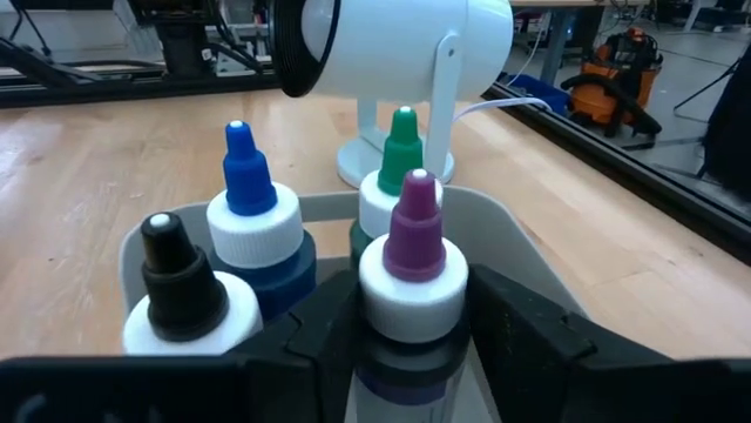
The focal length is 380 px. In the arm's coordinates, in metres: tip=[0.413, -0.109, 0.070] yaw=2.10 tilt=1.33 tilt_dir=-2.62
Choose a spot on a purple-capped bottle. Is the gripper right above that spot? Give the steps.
Purple-capped bottle: at (413, 264)
Spot straight below the gripper: (414, 278)
Offset right in the image ≈ -0.003 m
Offset up in the image ≈ -0.012 m, ignoring height (the point only appears above the landing spot because of the viewpoint)
Image right, in the arm's axes = (cos(yaw), sin(yaw)) = (cos(2.10), sin(2.10)) = (-0.505, 0.863)
Image up, in the arm's axes = (-sin(yaw), cos(yaw)) = (-0.863, -0.505)
Move = offset right × image right + offset up × image up = -0.003 × (-0.505, 0.863) + (-0.012) × (-0.863, -0.505) = (0.012, 0.003) m
New position = tip + move = (0.413, -0.109) + (0.012, 0.003) = (0.425, -0.106) m
Length of the move = √(0.012² + 0.003²) = 0.012 m
Lined up (within 0.02 m)? 0.012 < 0.02, so yes
